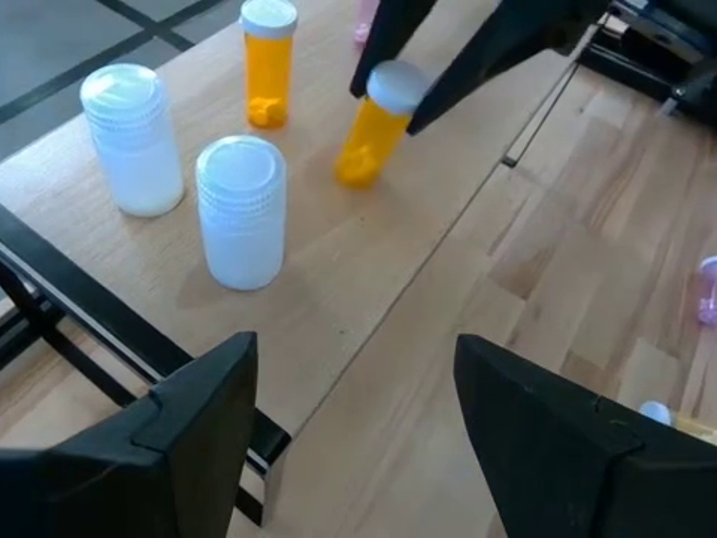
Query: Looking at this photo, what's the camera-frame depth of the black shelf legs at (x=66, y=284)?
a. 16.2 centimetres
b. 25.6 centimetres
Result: a.
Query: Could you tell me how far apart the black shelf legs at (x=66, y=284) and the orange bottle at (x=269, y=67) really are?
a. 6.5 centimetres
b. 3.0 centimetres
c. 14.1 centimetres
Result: c.
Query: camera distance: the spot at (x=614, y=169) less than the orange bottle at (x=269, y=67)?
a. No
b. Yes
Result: a.
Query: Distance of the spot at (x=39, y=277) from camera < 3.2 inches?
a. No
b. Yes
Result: a.
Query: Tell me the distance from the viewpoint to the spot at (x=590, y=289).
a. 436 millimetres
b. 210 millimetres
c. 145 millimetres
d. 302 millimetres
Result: a.
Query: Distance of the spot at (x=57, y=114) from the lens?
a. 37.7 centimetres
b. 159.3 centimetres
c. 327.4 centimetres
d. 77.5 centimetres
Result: b.
